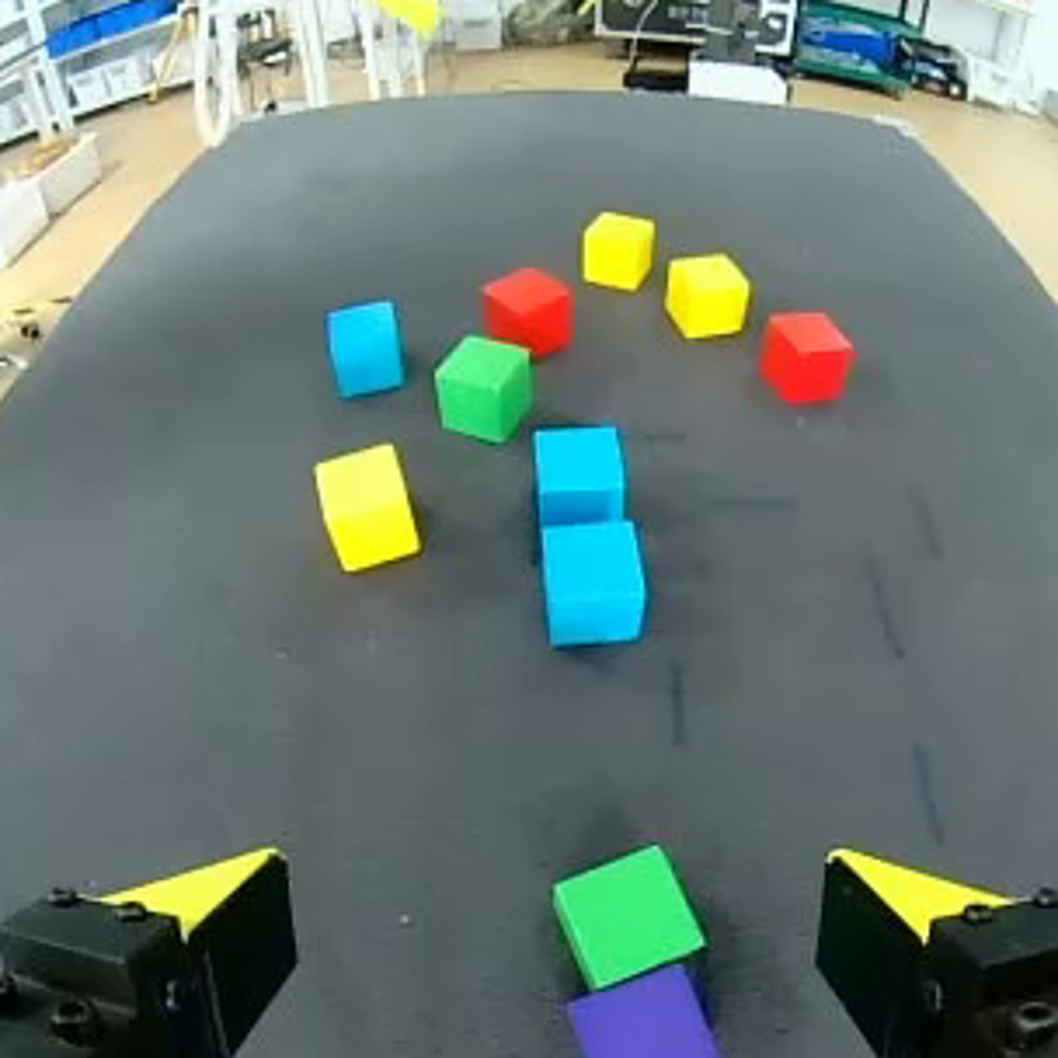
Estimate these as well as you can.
Which way the purple cube at 642,1031 moves to reach the yellow cube at 363,488, left or right in the image: left.
Measured against the green cube at 624,917, the yellow cube at 363,488 falls to the left in the image.
the yellow cube at 363,488 is the destination; in depth from the camera, the purple cube at 642,1031 goes farther
